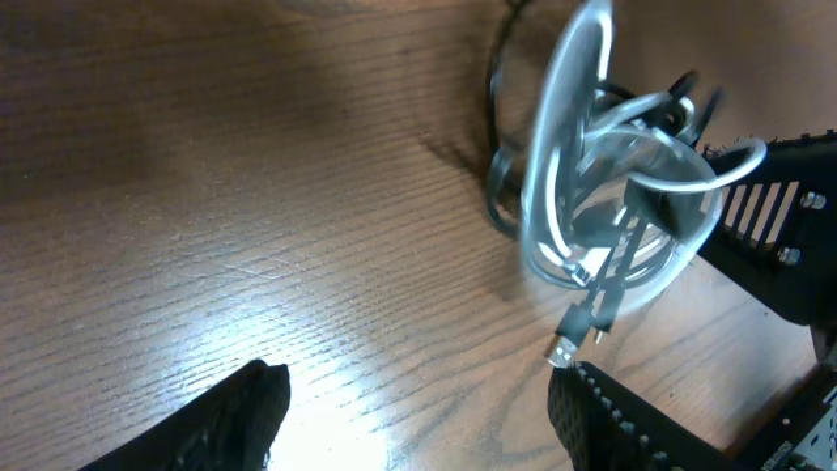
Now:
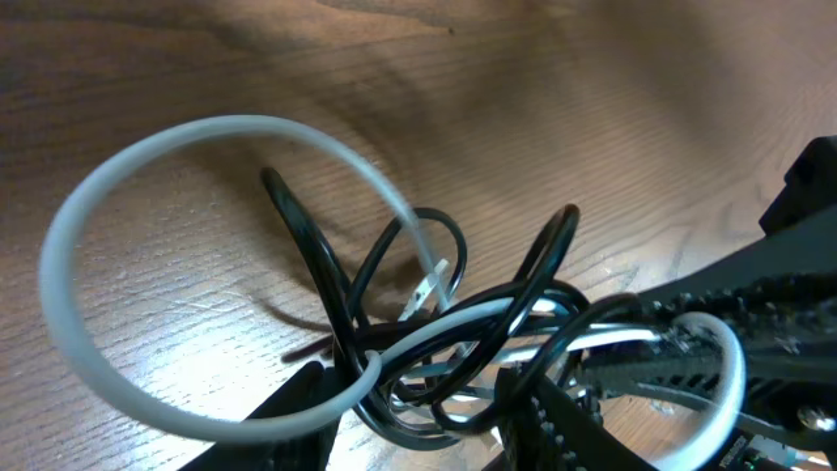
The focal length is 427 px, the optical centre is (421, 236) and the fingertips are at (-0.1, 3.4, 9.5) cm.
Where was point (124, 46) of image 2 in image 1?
[185, 5]
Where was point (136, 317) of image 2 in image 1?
[189, 279]
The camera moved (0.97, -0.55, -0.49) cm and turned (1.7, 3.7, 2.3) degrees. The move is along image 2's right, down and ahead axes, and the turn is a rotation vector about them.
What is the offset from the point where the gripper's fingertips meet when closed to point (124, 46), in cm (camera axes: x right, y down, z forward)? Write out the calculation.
Match in image 1: (185, 5)
Lens distortion: small
Corrected for the turn = (185, 5) rotated by (-1.7, -3.7, -2.3) degrees = (142, 23)
Shift in y = 23 − 46 = -23 px
Pixels from centre = 23 − 236 = -213 px
Depth = (focal length × move down − pixels from centre × move ahead) ÷ shift = (427 × (-0.55) − (-213) × (-0.49)) ÷ (-23) = (-234.85 − 104.37) ÷ (-23) = -339.22 ÷ (-23) = 14.7 cm
Right of the camera ≈ -10.4 cm
Down from the camera ≈ -6.6 cm
Offset = (right, down, depth) − fingertips = (-10.4, -6.6, 14.7) − (-0.1, 3.4, 9.5) = (-10.3, -10.0, 5.2) cm
Is that point where the fingertips would close? no
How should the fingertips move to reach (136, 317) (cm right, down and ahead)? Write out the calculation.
Match in image 1: (189, 279)
Lens distortion: small, but the shift is too small to rely on once the turn is undone
Estimated depth ≈ 15.0 cm
Right of the camera ≈ -10.2 cm
Down from the camera ≈ 2.9 cm
Offset = (right, down, depth) − fingertips = (-10.2, 2.9, 15.0) − (-0.1, 3.4, 9.5) = (-10.1, -0.5, 5.5) cm
Is that point where the fingertips would close? no
